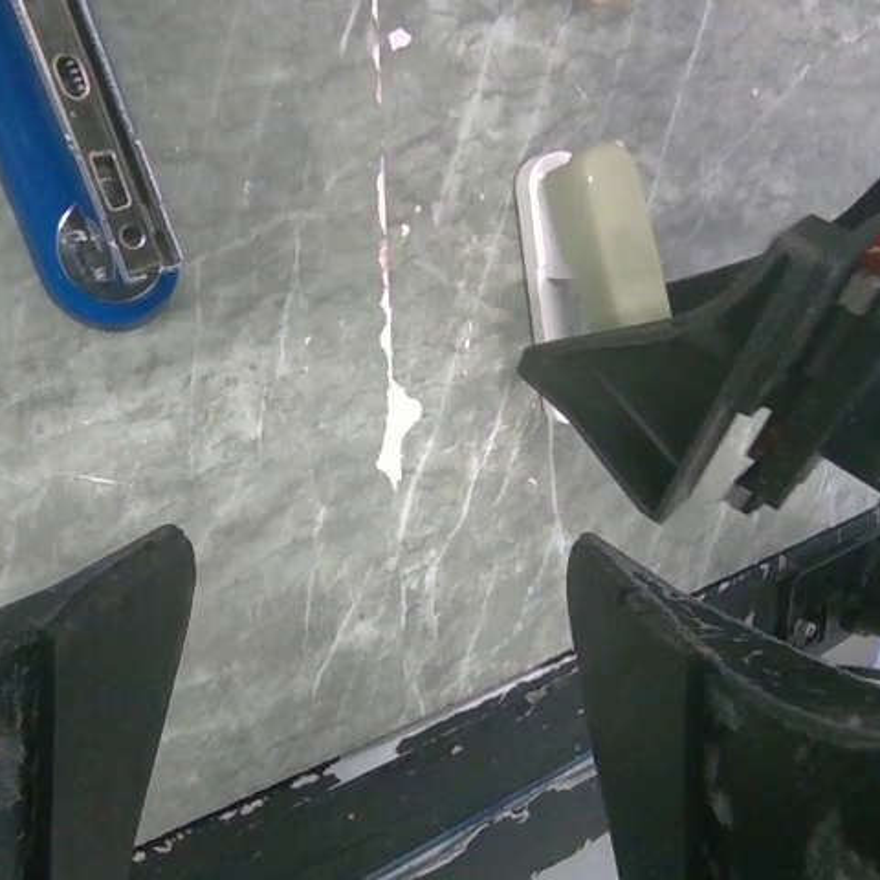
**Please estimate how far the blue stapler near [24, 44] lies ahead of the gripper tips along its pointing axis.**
4.1 inches

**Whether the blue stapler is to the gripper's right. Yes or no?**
no

